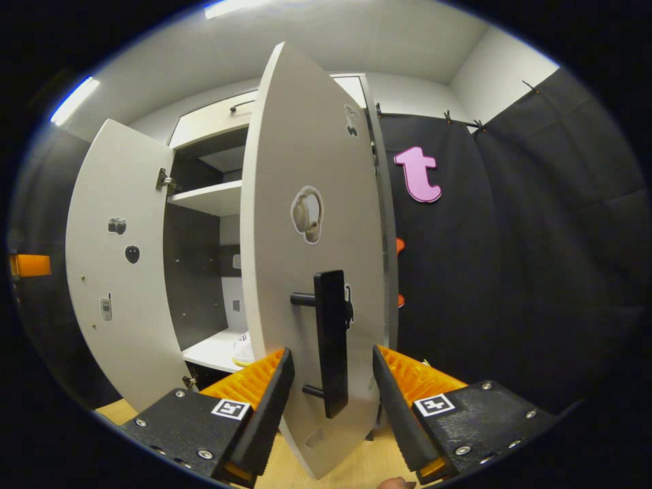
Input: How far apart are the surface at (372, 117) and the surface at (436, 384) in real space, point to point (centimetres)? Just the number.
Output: 44.5
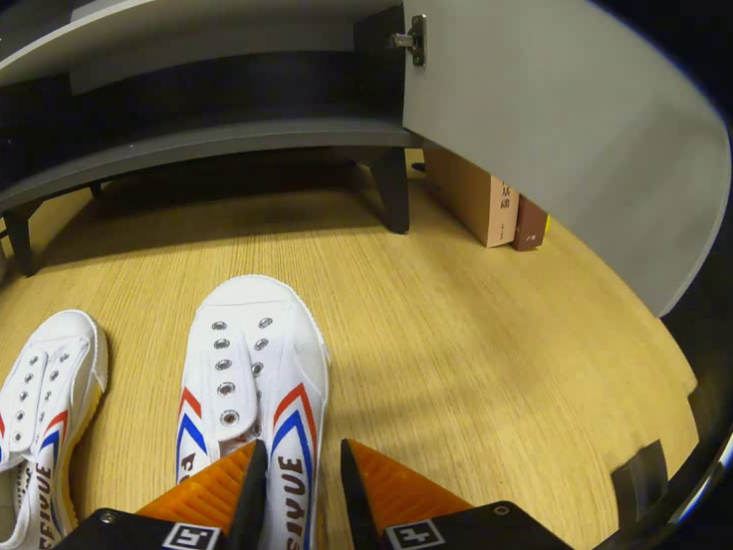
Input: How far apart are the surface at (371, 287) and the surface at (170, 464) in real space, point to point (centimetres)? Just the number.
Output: 26.9
